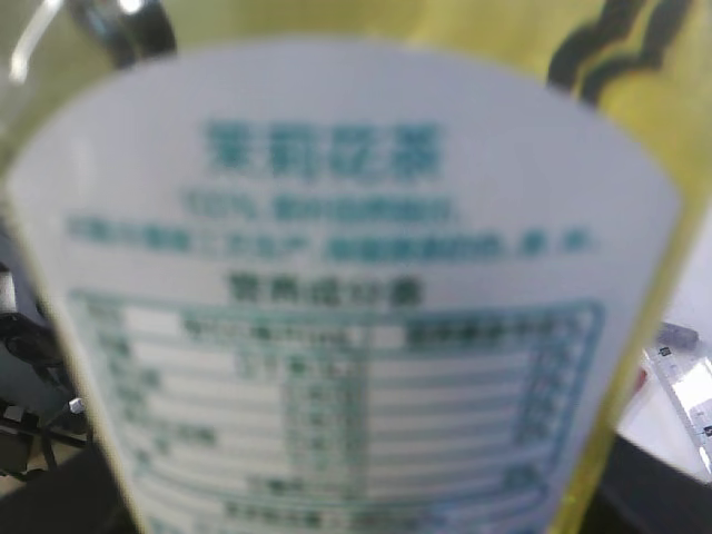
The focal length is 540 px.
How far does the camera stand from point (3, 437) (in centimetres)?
133.5

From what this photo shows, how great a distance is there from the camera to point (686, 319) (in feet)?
1.138

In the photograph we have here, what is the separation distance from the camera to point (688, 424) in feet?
1.027

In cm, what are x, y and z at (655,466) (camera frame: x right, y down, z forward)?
(4.0, 3.0, 7.4)

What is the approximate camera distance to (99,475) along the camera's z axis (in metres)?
0.072

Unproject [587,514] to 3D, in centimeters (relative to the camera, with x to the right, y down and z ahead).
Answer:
(2.8, 3.3, 6.8)

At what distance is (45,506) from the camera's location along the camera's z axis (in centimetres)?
6.4

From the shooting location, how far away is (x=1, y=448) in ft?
4.378

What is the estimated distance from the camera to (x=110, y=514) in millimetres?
63

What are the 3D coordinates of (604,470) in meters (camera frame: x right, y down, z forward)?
(0.033, 0.030, 0.073)

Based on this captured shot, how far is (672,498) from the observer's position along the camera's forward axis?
0.065m

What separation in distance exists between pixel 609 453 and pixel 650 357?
0.309m

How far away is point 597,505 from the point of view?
66 millimetres
